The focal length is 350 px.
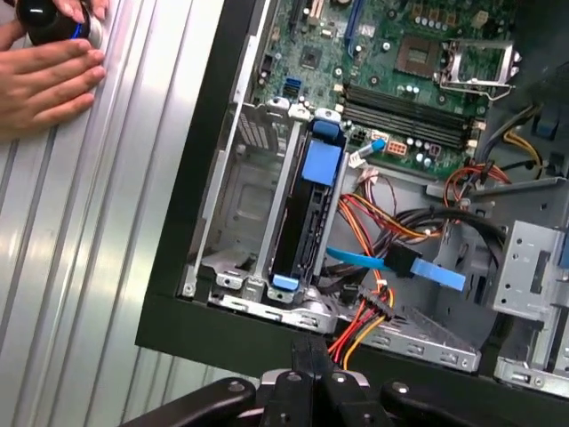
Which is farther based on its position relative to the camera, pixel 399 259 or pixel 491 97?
pixel 491 97

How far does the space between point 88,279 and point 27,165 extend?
0.146m

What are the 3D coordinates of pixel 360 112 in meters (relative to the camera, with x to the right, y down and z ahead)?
(0.080, -0.111, 0.369)

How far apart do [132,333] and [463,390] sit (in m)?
0.336

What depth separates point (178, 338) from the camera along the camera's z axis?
0.717ft

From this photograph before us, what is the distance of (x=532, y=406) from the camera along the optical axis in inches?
8.55

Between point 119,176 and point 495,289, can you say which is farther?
point 119,176

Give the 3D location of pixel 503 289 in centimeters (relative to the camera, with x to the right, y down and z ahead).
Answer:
(14.4, 4.7, 22.8)

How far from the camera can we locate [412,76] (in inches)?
14.82

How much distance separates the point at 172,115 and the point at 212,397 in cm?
35.9

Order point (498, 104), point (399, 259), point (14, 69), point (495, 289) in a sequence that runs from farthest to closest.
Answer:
point (498, 104) > point (14, 69) > point (495, 289) > point (399, 259)

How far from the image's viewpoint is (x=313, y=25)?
37.6 cm

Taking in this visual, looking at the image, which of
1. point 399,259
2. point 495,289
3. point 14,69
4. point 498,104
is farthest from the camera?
point 498,104

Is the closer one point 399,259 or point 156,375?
point 399,259

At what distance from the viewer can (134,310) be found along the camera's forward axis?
395 millimetres

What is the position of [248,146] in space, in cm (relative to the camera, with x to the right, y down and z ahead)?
(-3.9, -7.8, 38.2)

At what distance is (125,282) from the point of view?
395 mm

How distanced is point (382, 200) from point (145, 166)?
0.268 m

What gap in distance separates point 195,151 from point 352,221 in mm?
162

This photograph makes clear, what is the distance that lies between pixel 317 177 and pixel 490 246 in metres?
0.159

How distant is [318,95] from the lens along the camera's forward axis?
37.5 centimetres

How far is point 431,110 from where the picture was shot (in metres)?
0.369

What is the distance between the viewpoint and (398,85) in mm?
376
